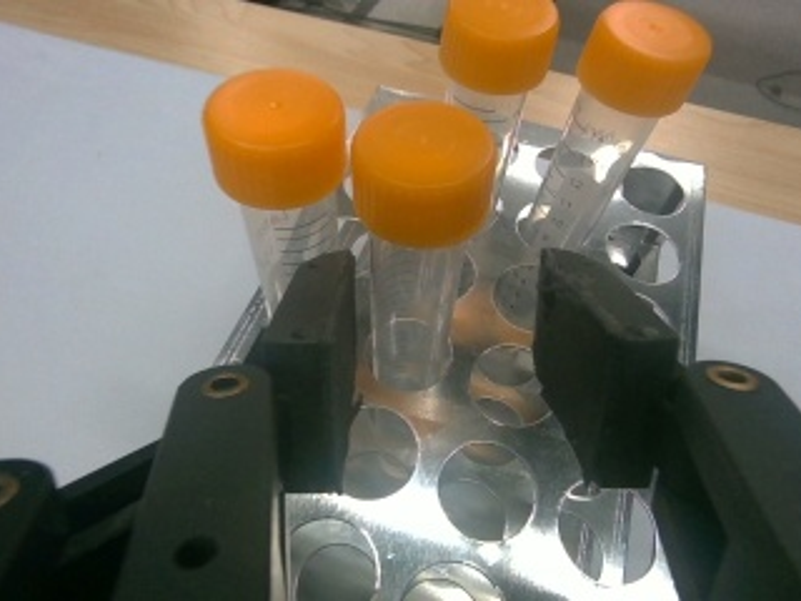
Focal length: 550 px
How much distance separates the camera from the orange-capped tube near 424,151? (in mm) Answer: 75 mm
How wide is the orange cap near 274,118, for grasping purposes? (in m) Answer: 0.019 m
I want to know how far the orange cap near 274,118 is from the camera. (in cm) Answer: 7.7 cm
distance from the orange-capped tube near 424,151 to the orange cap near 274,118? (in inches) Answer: 0.9 in
